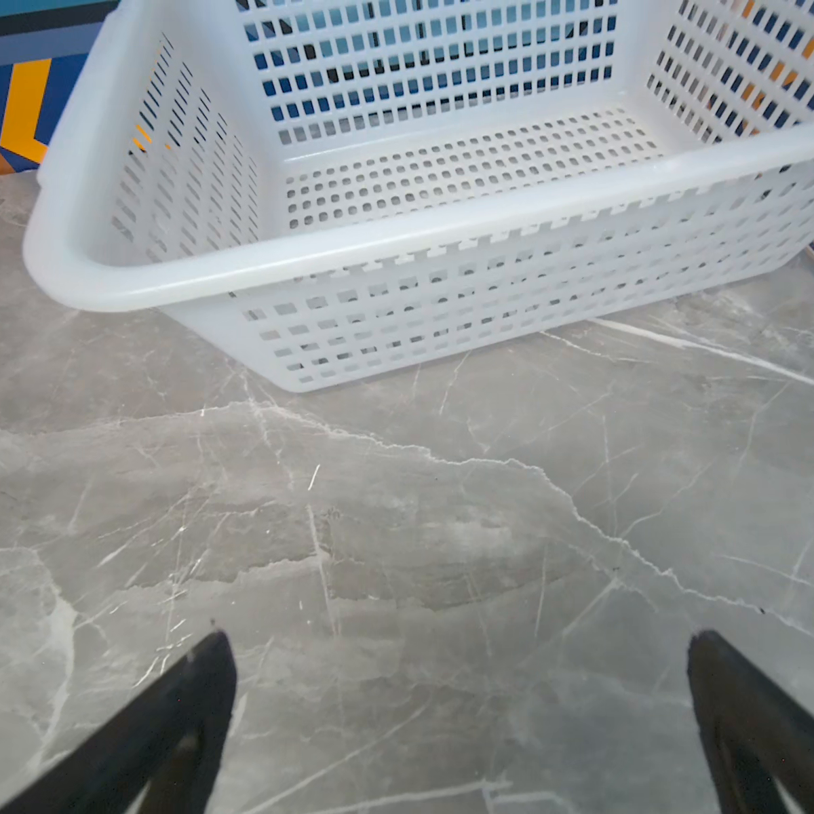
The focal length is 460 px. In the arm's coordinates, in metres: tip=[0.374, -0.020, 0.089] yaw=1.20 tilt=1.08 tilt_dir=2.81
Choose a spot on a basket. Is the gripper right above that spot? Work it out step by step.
Basket: at (460, 232)
Where the gripper would land: (470, 687)
Gap right in the picture ≈ 0.003 m
Gap up in the picture ≈ 0.094 m
Picture right, in the arm's axes = (cos(yaw), sin(yaw)) = (cos(1.20), sin(1.20)) = (0.362, 0.932)
Picture up, in the arm's axes = (-sin(yaw), cos(yaw)) = (-0.932, 0.362)
Move = gap right × picture right + gap up × picture up = 0.003 × (0.362, 0.932) + 0.094 × (-0.932, 0.362) = (-0.087, 0.037) m
New position = tip + move = (0.374, -0.020) + (-0.087, 0.037) = (0.287, 0.017) m
Distance to move = √((-0.087)² + 0.037²) = 0.095 m
Lined up (within 0.02 m)? 0.095 ≥ 0.02, so no
